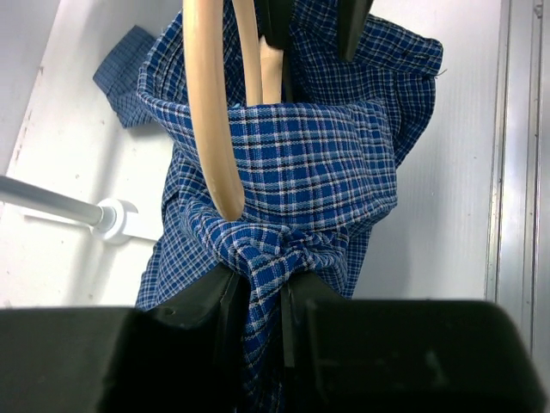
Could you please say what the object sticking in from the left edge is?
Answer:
It is a grey rod that ends in a round white fitting.
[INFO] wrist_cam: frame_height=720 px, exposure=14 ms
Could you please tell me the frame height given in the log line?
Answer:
720 px
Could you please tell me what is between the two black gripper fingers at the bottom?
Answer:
A bunched-up part of the blue plaid fabric is between the gripper fingers.
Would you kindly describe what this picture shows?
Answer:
A black gripper holds a bunched blue plaid garment, with pale wooden hanger pieces above it and a white surface behind.
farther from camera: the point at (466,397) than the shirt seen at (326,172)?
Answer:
No.
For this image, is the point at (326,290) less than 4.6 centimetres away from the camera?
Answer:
No.
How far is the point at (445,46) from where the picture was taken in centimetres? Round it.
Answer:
36 centimetres.
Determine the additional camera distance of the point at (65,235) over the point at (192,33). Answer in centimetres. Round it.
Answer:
40 centimetres.
